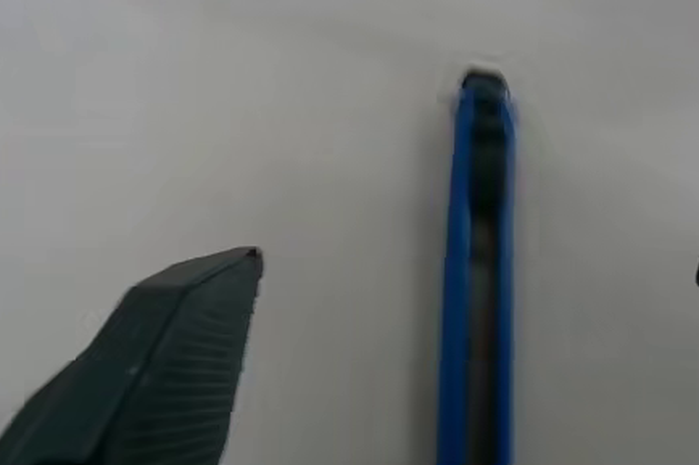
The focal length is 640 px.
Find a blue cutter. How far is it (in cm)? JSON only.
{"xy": [474, 460], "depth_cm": 11.6}
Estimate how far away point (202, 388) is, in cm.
7.7
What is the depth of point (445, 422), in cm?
12.0
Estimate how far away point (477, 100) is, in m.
0.160
